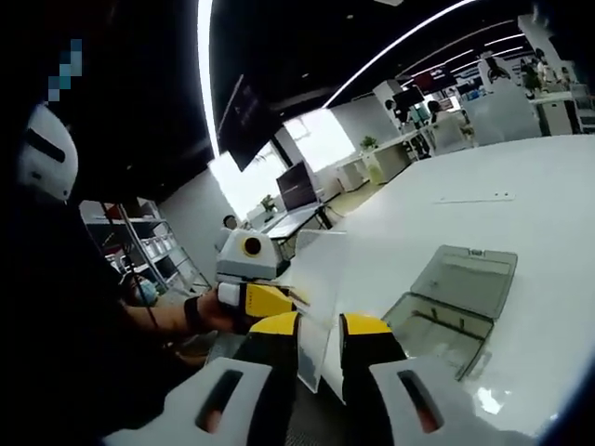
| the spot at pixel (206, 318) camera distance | 23.5 cm |
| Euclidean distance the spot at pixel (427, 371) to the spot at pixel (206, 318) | 28.7 cm |
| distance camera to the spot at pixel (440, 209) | 51.3 cm |
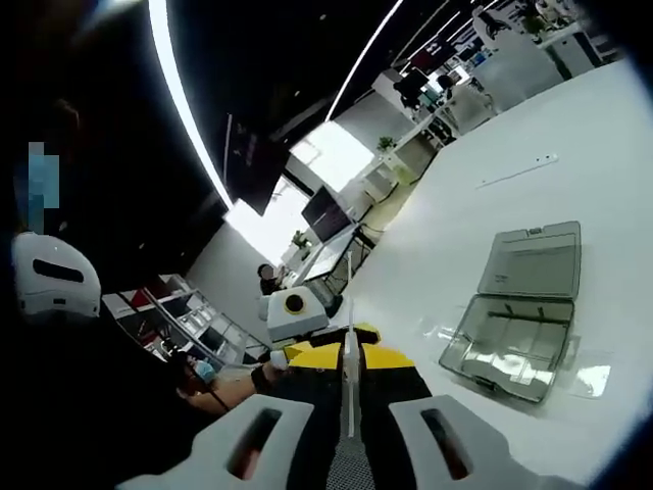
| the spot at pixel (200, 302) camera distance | 256.7 cm |
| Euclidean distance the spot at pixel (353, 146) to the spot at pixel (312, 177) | 133.7 cm |
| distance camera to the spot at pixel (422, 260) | 55.1 cm |
